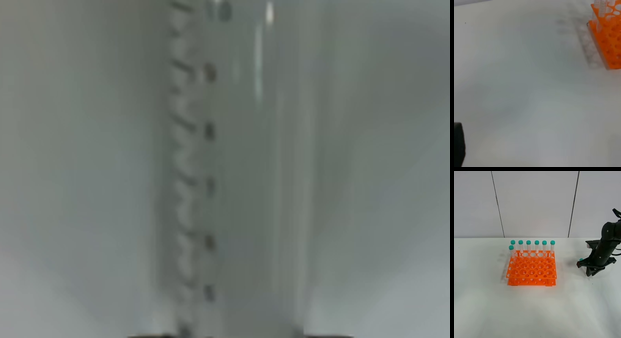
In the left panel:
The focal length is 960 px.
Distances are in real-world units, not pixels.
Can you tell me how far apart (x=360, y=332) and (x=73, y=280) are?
0.042 meters

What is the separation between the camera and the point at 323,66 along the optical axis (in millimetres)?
125

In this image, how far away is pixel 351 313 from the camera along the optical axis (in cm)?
13.7

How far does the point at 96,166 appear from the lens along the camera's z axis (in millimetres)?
130

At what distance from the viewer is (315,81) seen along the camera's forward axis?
4.94 inches

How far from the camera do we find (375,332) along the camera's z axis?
13.7 cm

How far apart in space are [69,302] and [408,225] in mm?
49

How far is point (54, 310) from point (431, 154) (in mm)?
58

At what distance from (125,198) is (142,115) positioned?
0.012 meters

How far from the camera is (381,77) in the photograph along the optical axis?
0.411 ft

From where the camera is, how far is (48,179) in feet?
0.431

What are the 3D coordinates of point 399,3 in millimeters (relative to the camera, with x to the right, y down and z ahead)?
(22, -21, 122)

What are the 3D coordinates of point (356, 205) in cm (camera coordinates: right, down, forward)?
(1.8, 0.5, 13.1)

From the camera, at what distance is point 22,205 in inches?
5.22

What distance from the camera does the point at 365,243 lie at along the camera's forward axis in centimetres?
13.3

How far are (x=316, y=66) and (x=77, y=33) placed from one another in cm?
3.1

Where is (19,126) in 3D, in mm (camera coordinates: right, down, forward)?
(-28, -6, 129)
